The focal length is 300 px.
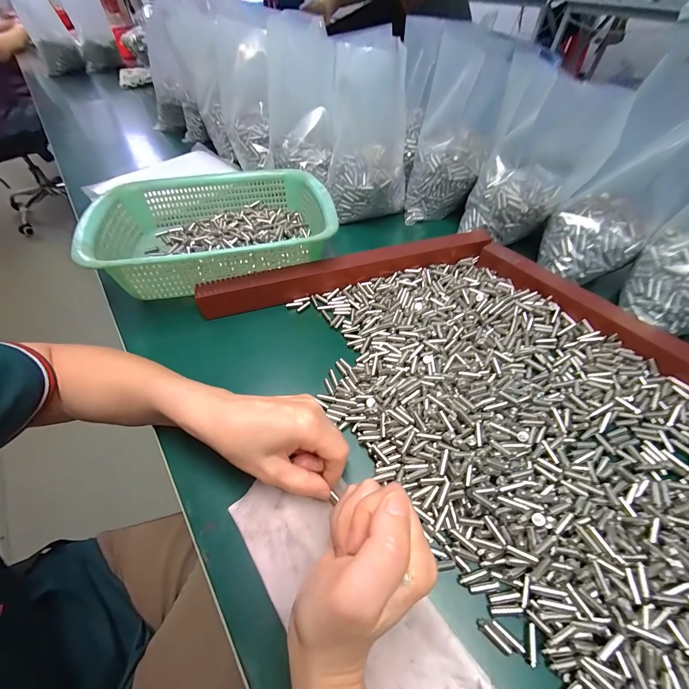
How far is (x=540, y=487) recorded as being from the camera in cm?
24.1

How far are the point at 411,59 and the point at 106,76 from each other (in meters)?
1.289

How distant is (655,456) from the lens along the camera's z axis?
0.263 m

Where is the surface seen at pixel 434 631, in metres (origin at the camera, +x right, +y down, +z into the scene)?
(0.058, 0.186, 0.193)

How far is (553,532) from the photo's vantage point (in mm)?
219

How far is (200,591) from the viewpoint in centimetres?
30.4

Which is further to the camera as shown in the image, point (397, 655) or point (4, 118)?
point (4, 118)

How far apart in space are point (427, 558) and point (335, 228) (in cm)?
33.5

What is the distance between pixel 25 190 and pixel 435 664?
8.938 feet

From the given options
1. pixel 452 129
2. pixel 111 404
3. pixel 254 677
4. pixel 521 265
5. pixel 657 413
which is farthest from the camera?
pixel 452 129

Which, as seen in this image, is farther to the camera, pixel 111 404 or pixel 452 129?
pixel 452 129

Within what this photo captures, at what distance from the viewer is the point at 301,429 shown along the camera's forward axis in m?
0.209

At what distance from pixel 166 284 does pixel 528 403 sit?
408mm

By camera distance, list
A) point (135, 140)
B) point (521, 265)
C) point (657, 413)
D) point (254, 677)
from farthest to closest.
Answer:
point (135, 140) > point (521, 265) > point (657, 413) > point (254, 677)

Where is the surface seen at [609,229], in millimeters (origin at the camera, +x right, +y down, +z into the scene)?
(313, -136, 353)

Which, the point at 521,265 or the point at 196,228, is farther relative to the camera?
the point at 196,228

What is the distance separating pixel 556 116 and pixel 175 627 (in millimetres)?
688

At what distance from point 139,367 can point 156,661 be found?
10.88 inches

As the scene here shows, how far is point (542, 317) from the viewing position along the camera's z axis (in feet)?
1.175

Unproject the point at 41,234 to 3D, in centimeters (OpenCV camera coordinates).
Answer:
(-188.3, -68.7, 185.9)

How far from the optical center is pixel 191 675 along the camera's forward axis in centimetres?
26.8

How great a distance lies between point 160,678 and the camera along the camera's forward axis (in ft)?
0.889

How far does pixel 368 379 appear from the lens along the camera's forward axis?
305 mm
